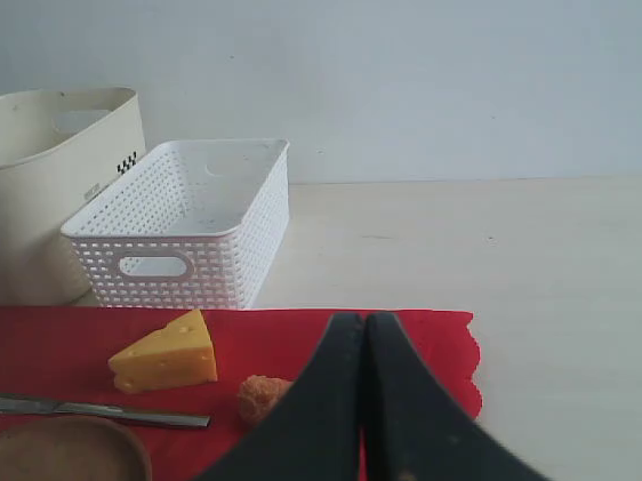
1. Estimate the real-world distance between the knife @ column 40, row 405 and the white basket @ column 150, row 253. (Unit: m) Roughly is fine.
About 0.12 metres.
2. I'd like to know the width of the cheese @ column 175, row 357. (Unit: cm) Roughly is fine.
Just about 4 centimetres.
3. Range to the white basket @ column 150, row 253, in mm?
Looks like 439 millimetres.
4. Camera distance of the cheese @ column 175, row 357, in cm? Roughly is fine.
It's 39 centimetres away.
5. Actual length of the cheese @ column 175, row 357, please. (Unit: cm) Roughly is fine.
Approximately 7 centimetres.
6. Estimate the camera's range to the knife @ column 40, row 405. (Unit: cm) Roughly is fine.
It's roughly 39 centimetres from the lens.
